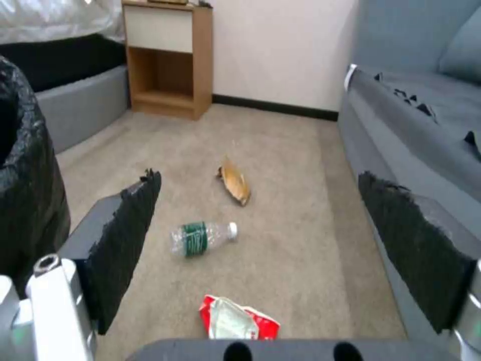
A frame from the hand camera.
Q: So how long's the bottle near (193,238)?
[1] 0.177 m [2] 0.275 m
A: 1
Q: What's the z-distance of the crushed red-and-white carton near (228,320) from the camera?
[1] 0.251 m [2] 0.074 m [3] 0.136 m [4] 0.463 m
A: 4
